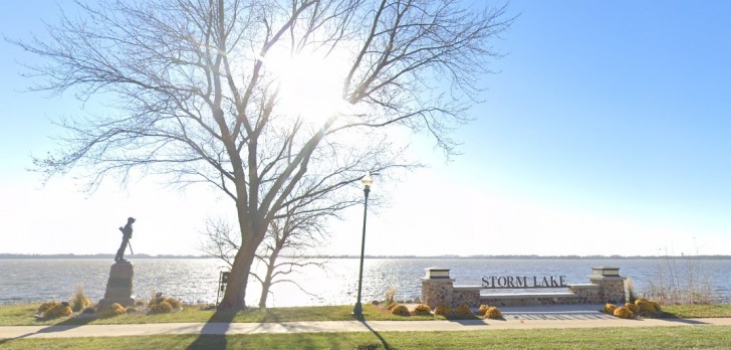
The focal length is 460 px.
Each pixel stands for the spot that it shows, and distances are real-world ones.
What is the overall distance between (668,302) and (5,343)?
74.8 ft

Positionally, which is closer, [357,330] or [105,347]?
[105,347]

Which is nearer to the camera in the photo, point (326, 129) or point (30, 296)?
point (326, 129)

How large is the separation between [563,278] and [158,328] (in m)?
15.8

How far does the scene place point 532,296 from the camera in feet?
57.0

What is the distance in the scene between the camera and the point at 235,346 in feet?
30.9

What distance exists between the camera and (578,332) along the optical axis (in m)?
11.1

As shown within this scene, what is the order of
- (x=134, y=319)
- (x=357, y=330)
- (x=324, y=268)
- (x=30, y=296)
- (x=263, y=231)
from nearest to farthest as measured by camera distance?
(x=357, y=330) < (x=134, y=319) < (x=263, y=231) < (x=324, y=268) < (x=30, y=296)

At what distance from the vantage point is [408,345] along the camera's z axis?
377 inches

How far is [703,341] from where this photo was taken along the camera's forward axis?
1007cm

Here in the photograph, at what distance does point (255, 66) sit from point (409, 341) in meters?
10.8

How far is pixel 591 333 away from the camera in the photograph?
36.1 feet

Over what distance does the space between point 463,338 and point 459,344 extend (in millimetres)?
686

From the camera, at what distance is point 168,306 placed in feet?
51.0

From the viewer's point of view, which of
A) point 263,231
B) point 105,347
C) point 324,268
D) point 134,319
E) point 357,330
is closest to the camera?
point 105,347

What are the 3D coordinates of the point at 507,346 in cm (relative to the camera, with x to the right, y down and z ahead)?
(296, 356, 950)

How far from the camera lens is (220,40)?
15.7m

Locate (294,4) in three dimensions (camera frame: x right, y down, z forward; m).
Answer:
(-2.51, -6.04, 16.22)

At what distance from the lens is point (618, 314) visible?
565 inches

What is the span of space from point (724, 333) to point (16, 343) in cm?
1625

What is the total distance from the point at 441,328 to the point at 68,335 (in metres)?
9.19

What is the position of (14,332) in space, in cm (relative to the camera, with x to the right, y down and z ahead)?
(-879, 394, 1144)
